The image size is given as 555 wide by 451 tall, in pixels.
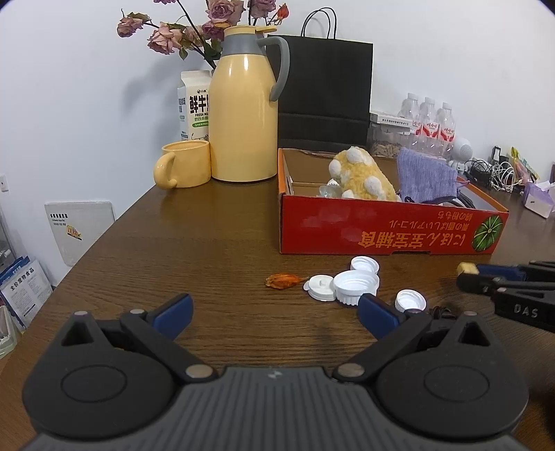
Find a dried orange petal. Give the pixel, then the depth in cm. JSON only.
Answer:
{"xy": [281, 280], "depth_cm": 23.6}

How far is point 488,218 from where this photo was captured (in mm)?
256

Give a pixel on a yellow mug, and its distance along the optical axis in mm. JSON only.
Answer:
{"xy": [184, 166], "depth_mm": 450}

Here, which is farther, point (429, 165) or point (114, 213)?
point (114, 213)

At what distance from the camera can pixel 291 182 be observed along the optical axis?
47.3 centimetres

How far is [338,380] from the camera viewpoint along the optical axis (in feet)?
0.19

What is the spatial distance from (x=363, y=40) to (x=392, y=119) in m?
0.28

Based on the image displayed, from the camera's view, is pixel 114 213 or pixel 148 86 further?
pixel 114 213

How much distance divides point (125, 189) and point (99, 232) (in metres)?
0.25

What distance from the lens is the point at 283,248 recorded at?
0.28m

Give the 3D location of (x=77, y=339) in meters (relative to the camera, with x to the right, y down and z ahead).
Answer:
(-0.074, 0.040, 0.069)

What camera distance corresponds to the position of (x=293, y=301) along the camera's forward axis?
227 mm

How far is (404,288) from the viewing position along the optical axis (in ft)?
0.79

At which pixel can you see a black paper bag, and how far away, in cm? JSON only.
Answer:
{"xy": [323, 90], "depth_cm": 53.7}

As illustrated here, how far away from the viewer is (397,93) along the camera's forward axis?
618 millimetres

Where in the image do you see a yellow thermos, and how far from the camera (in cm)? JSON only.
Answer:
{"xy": [243, 121], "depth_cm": 43.8}

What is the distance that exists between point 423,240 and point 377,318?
0.685 ft

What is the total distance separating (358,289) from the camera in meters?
0.21

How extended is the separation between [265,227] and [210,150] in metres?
0.24

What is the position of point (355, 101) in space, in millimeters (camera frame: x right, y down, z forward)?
(189, -308, 538)

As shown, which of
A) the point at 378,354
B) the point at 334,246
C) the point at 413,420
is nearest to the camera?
the point at 413,420
